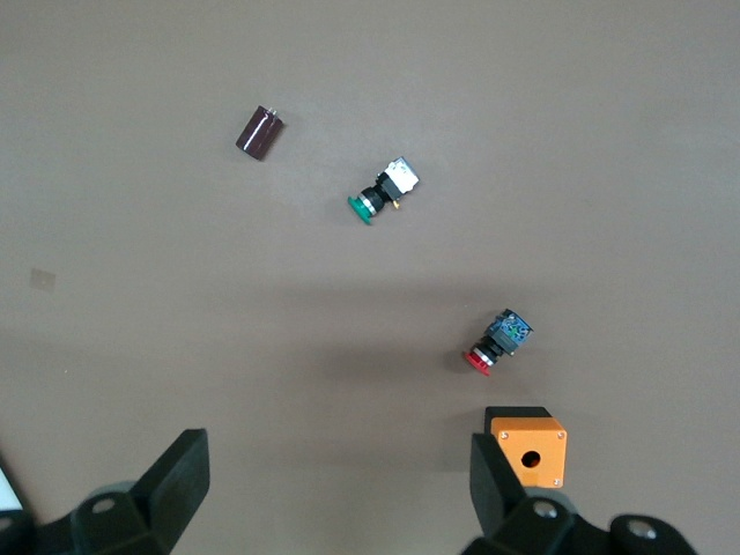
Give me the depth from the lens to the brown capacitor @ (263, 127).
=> roughly 484mm
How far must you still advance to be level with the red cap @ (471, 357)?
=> roughly 358mm
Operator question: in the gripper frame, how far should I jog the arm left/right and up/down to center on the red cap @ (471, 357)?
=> right: 130mm, down: 75mm
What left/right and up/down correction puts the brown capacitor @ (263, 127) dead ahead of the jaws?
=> left: 105mm, up: 186mm
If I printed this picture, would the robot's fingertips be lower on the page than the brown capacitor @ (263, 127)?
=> yes
